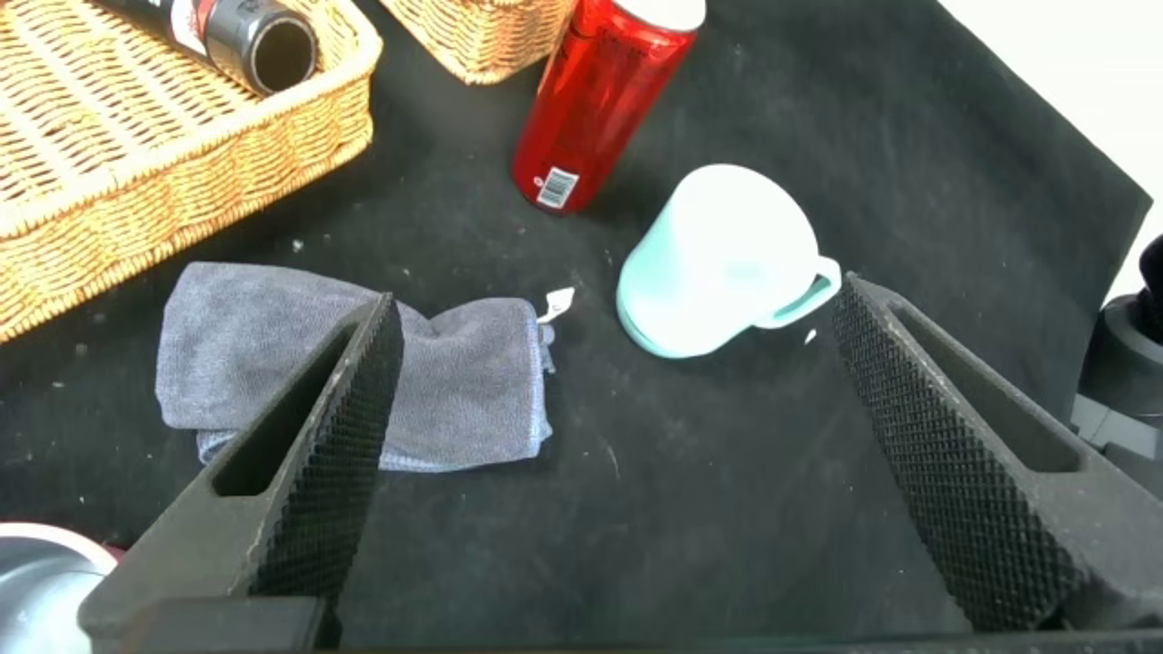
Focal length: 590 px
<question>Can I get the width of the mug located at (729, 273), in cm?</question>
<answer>About 7.6 cm, judging by the image.</answer>
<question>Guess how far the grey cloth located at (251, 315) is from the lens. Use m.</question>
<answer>Estimated at 0.238 m.</answer>
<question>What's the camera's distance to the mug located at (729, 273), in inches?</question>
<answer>11.0 in.</answer>
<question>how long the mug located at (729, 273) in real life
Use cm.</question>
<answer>11.2 cm end to end.</answer>
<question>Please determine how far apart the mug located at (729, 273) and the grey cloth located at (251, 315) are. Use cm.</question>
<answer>Roughly 21.1 cm in a straight line.</answer>
